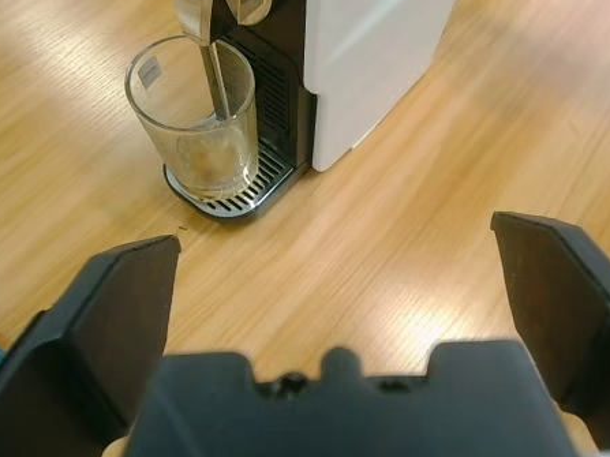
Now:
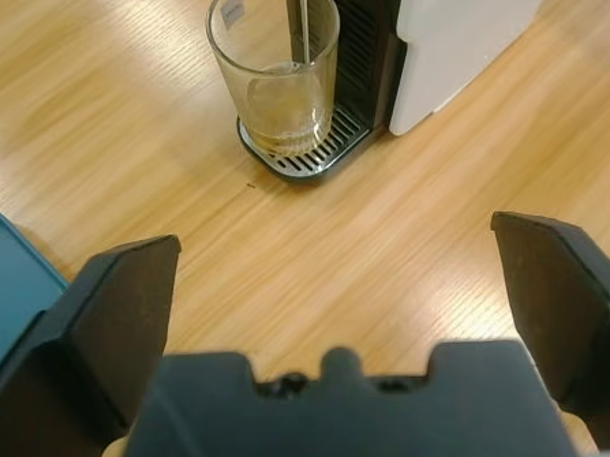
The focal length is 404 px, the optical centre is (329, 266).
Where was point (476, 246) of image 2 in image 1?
[402, 267]
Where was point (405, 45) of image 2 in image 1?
[315, 96]
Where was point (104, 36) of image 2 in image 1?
[21, 89]
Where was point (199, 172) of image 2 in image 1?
[130, 219]
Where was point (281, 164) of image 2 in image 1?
[211, 206]
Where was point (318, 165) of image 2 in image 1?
[248, 204]
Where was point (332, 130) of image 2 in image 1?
[259, 171]
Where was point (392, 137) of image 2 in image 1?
[316, 173]
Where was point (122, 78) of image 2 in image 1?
[42, 130]
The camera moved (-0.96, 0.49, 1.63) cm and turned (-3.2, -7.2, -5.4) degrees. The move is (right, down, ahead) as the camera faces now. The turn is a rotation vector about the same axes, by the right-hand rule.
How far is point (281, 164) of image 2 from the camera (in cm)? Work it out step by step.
Match in image 1: (211, 206)
Lens distortion: small
With the camera's turn undone = (211, 206) rotated by (3.2, 7.2, 5.4) degrees = (270, 176)
Disparity in y = 176 - 164 = 12 px
Pixels from centre = 176 - 266 = -90 px
Depth = (focal length · move down - pixels from centre · move ahead) / disparity = (404 · 0.49 - (-90) · 1.63) / 12 = (197.96 - (-146.7)) / 12 = 344.66 / 12 = 28.7 cm
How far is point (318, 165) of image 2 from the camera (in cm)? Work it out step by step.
Match in image 1: (248, 204)
Lens distortion: small
With the camera's turn undone = (248, 204) rotated by (3.2, 7.2, 5.4) degrees = (306, 177)
Disparity in x = 306 - 318 = -12 px
Pixels from centre = 306 - 329 = -23 px
Depth = (focal length · move right - pixels from centre · move ahead) / disparity = (404 · (-0.96) - (-23) · 1.63) / (-12) = (-387.84 - (-37.49)) / (-12) = -350.35 / (-12) = 29.2 cm
